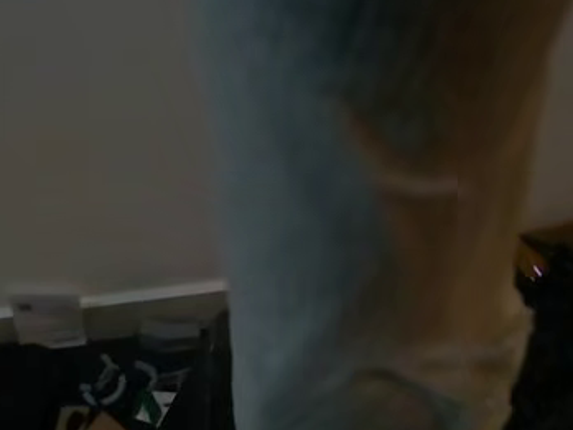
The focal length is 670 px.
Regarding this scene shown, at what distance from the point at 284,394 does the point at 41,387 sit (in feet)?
2.78

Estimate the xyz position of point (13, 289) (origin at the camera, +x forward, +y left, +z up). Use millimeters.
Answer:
(798, 330, -89)

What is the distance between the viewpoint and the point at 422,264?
0.185 ft

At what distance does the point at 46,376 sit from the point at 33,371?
0.02 metres

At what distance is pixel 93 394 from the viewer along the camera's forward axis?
2.726 feet

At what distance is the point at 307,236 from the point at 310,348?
1.0cm

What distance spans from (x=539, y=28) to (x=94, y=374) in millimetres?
868

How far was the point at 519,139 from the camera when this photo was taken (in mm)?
55

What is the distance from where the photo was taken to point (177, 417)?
76 mm

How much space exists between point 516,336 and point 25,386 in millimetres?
860

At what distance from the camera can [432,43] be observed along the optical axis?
0.05 meters

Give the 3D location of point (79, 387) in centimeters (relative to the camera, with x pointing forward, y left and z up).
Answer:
(83.7, 26.2, -22.0)

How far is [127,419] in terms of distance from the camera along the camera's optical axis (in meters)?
0.81

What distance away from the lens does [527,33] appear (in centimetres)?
5.1

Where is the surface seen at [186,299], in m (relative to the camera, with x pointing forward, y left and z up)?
(0.847, 0.126, -0.106)

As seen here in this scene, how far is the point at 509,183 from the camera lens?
0.06 metres

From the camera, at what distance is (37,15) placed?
0.52 metres
